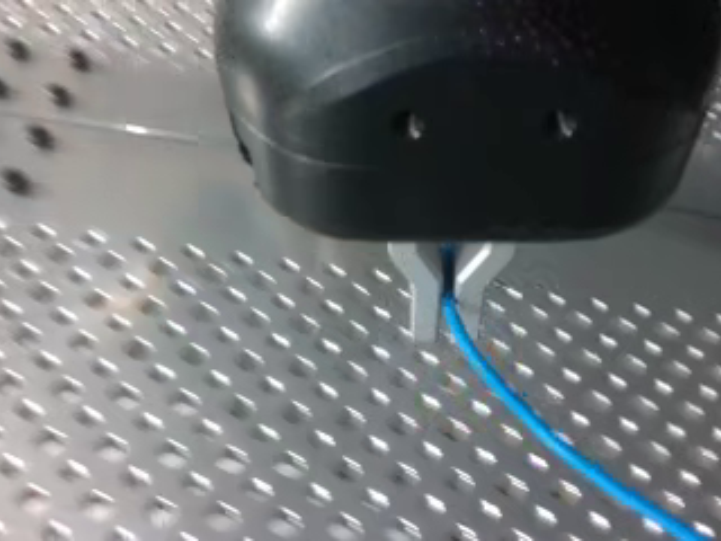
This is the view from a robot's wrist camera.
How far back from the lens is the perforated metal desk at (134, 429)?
242 mm

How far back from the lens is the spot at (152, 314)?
273 mm

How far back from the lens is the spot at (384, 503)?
236 mm

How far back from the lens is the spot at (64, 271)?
281 mm

